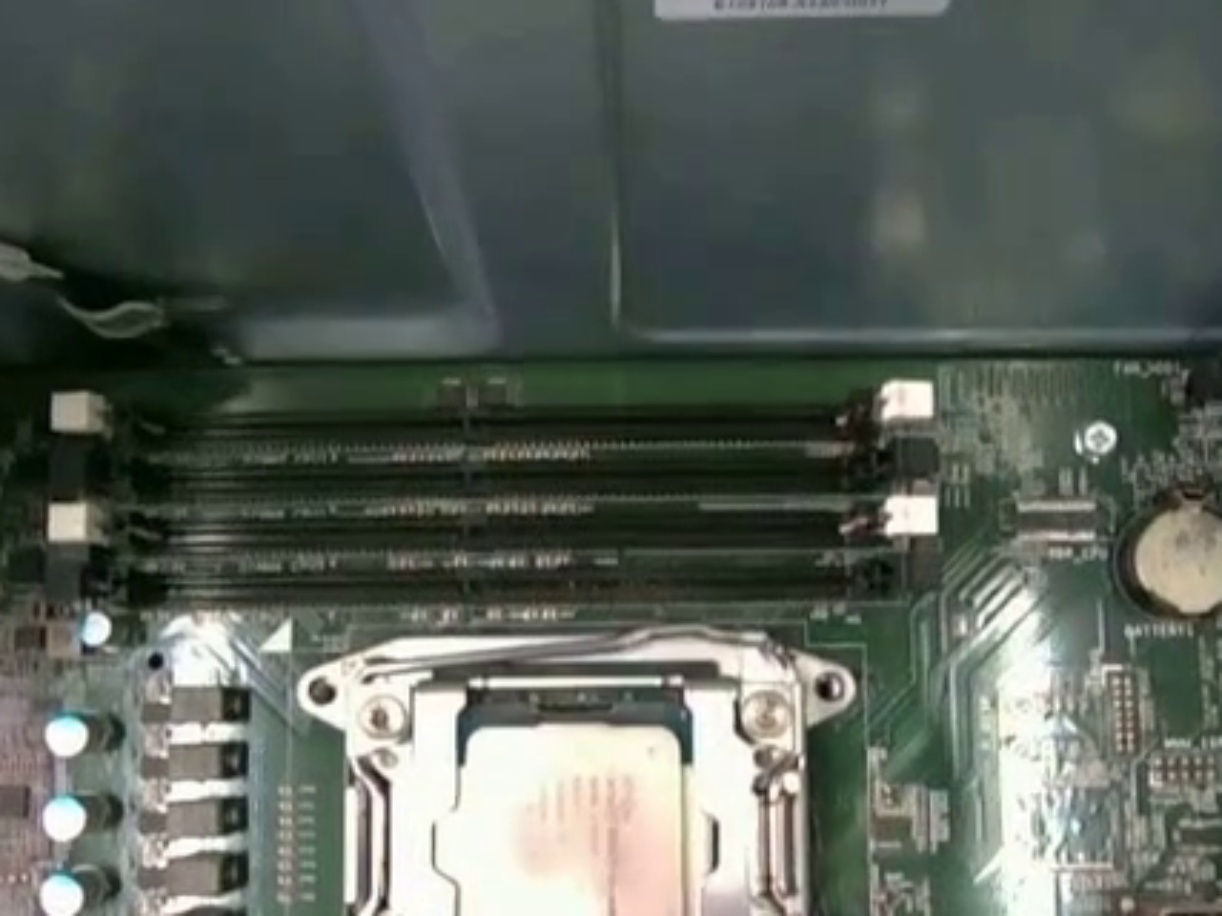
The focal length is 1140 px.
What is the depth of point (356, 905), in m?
0.203
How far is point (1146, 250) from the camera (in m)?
0.175
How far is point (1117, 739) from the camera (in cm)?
21.0
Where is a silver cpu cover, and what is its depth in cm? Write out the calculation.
Location: (579, 840)
Edge pixels: (346, 849), (809, 836)
Span in pixels = √((809 − 346)² + (849 − 836)²) = 463 px
Real span ≈ 8.3 cm
Distance from the camera = focal length × real span / span in pixels = 1140 × 8.3 / 463 = 20.4 cm
